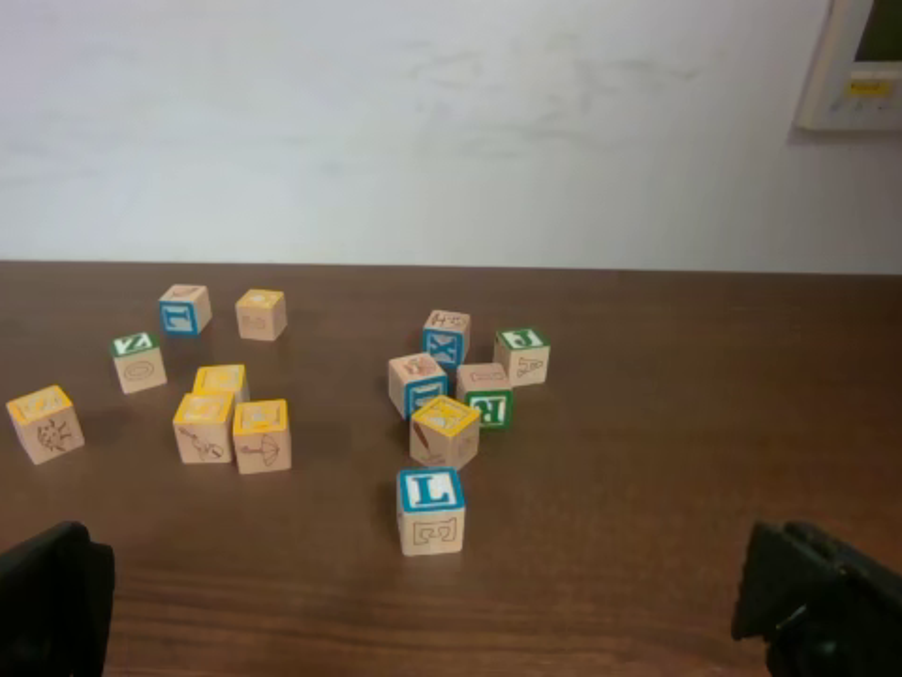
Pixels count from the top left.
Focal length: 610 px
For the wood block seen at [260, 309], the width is 0.04 metres.
